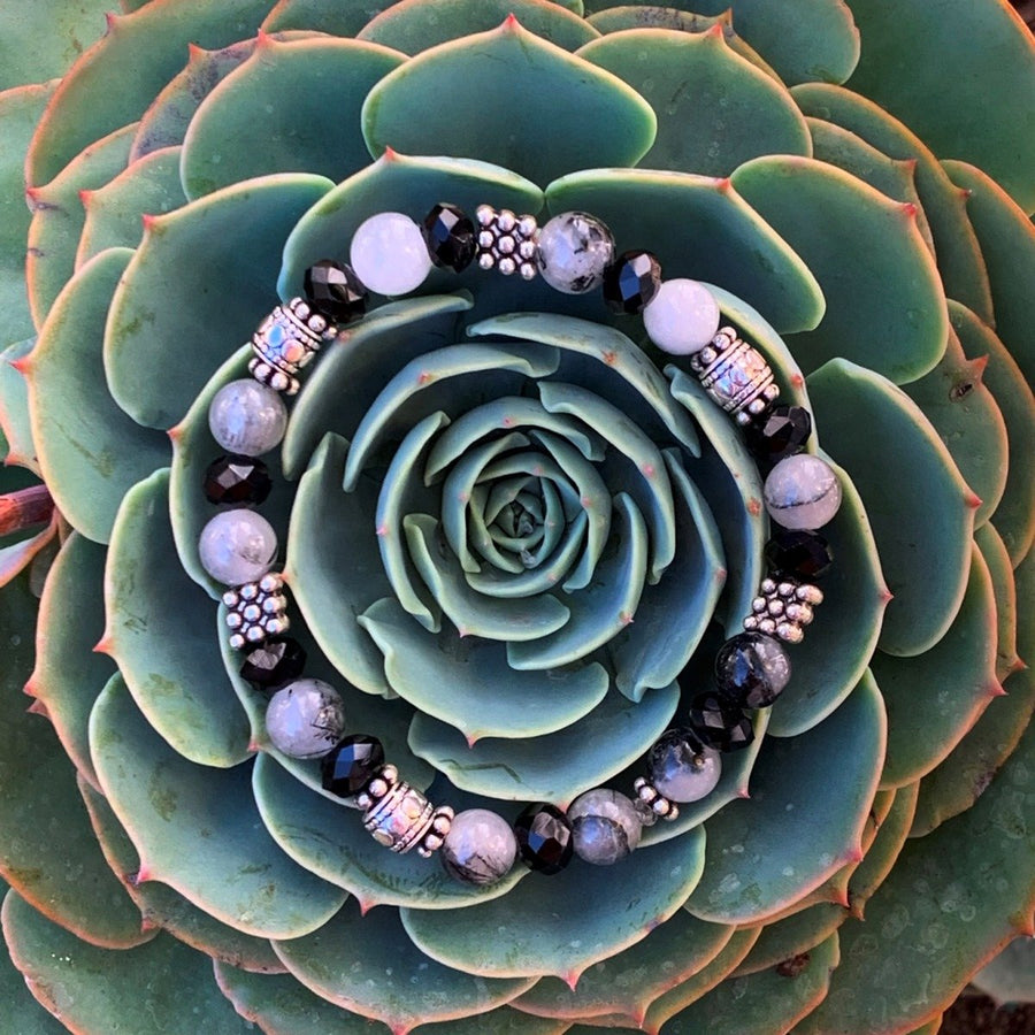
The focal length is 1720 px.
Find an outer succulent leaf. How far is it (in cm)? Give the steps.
Position in the image: (562, 915)
Edges: (429, 955), (698, 874)
Apparent size = sqrt((698 - 429)^2 + (955 - 874)^2) = 281 px
Physical size ≈ 3.0 cm
Depth = focal length * physical size / apparent size = 1720 * 3.0 / 281 = 18.4 cm
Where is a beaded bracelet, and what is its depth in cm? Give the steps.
Position in the image: (263, 590)
Edges: (438, 208), (590, 861)
Apparent size = sqrt((590 - 438)^2 + (861 - 208)^2) = 670 px
Physical size ≈ 7.1 cm
Depth = focal length * physical size / apparent size = 1720 * 7.1 / 670 = 18.2 cm
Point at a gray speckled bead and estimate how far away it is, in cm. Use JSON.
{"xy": [802, 492], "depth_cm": 17.7}
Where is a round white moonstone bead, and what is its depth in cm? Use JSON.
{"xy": [390, 254], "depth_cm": 17.6}
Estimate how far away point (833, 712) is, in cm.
18.5
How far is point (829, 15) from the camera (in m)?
0.186
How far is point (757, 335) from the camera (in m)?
0.174
